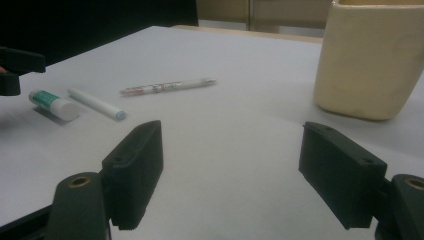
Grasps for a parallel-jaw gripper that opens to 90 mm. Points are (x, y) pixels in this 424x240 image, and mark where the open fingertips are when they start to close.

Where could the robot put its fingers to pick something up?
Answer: [[179, 95], [183, 79]]

